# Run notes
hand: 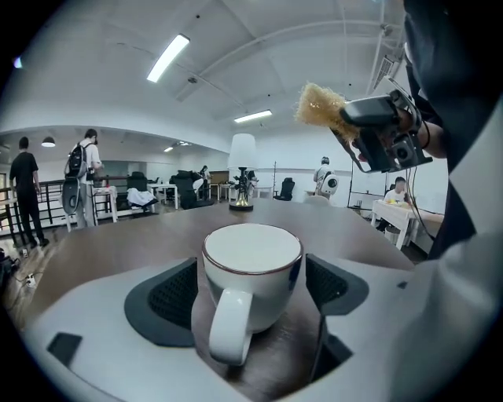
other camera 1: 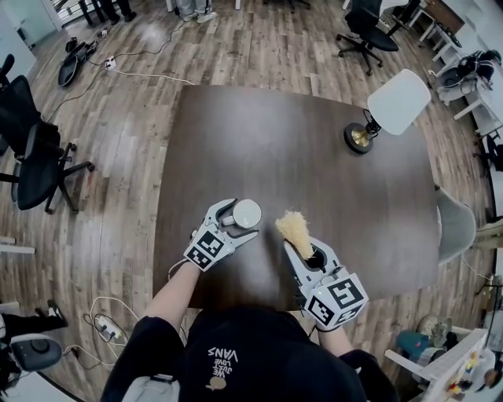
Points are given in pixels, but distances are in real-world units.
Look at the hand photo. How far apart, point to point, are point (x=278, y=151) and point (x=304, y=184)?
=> 1.55 metres
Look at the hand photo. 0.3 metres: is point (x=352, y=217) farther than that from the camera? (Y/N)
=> Y
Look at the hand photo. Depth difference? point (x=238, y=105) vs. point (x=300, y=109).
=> 3.10 metres
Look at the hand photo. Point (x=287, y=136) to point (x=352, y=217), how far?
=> 4.27 metres
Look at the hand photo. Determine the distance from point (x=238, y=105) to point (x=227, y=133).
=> 1.54 metres
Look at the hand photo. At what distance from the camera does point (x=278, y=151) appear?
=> 4.21 metres
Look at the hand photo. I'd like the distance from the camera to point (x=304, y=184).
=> 4.01 metres
